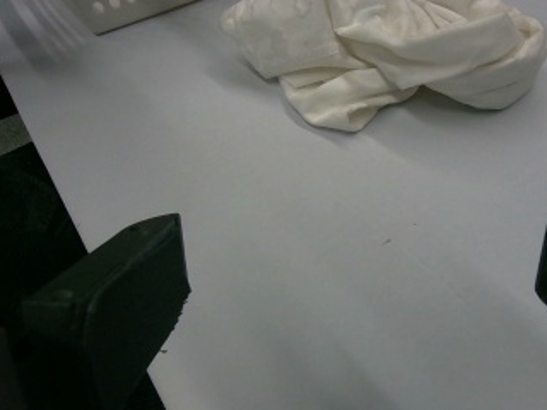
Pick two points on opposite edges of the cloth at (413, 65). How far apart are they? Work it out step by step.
Actual span ≈ 19.3 cm
Endpoints: (252, 65), (541, 65)
Span in the image = 541 − 252 = 289 px
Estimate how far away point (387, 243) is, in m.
0.185
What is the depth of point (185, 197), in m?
0.210
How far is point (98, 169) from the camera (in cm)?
22.7
